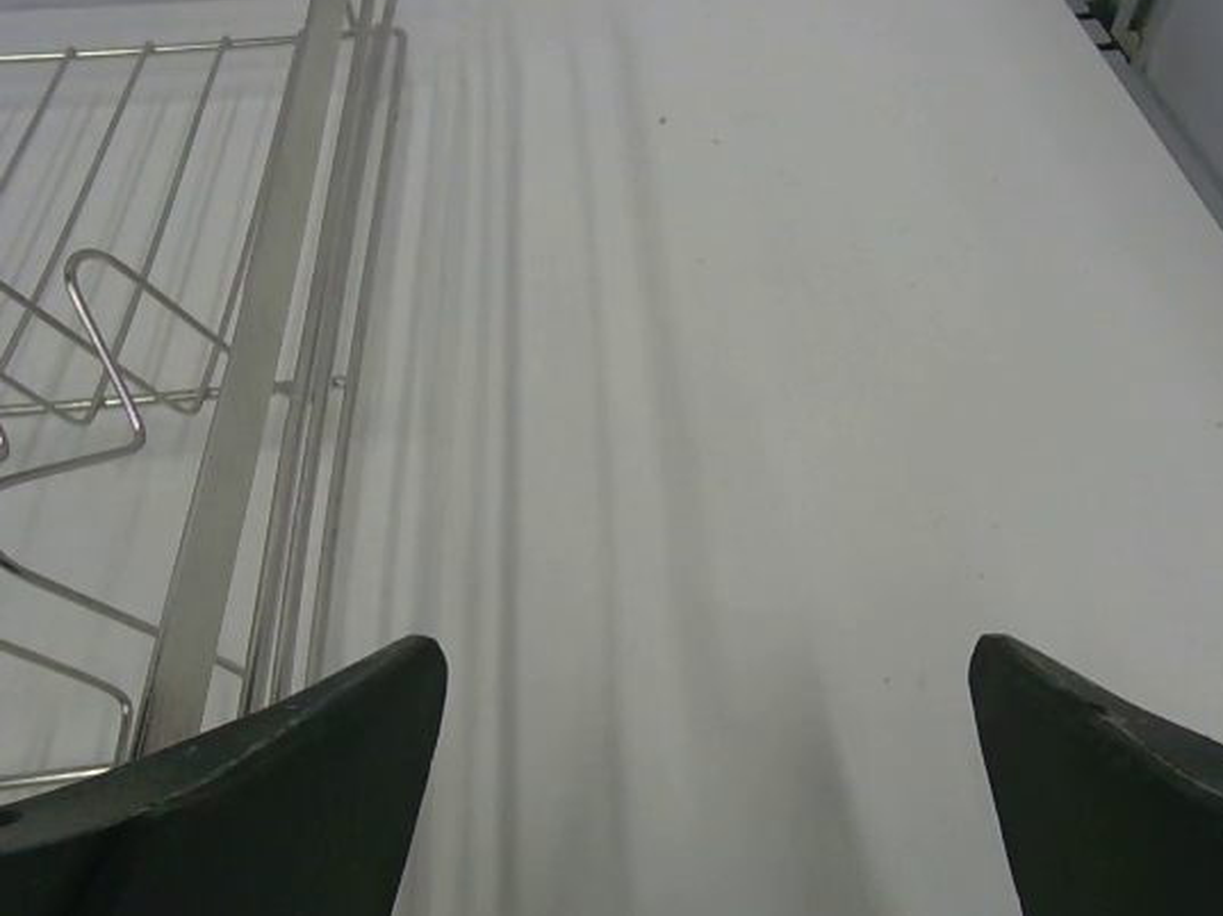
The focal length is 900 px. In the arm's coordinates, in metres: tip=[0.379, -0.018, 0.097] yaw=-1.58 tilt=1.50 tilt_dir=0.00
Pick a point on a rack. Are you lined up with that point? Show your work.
Rack: pixel (256, 358)
Going straight down, the gripper lands at: (708, 820)
Offset right in the picture ≈ -0.149 m
Offset up in the picture ≈ 0.144 m
Picture right, in the arm's axes = (cos(yaw), sin(yaw)) = (cos(-1.58), sin(-1.58)) = (-0.009, -1.000)
Picture up, in the arm's axes = (-sin(yaw), cos(yaw)) = (1.000, -0.009)
Move = offset right × picture right + offset up × picture up = -0.149 × (-0.009, -1.000) + 0.144 × (1.000, -0.009) = (0.145, 0.148) m
Goal = tip + move = (0.379, -0.018) + (0.145, 0.148) = (0.524, 0.130) m
Distance to move = √(0.145² + 0.148²) = 0.207 m
Lined up (within 0.02 m)? 0.207 ≥ 0.02, so no
